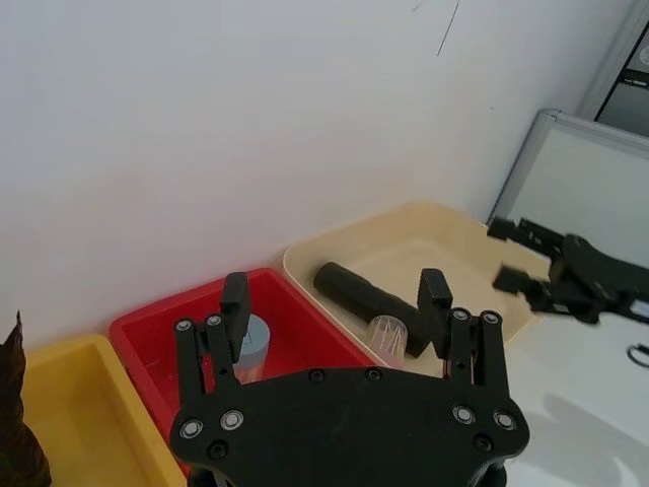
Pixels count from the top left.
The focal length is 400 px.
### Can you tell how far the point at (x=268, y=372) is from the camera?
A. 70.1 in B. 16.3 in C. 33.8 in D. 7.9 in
B

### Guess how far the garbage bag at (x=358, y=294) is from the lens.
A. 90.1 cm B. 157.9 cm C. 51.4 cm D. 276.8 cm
C

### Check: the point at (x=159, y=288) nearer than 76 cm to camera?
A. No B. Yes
B

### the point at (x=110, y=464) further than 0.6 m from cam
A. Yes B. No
B

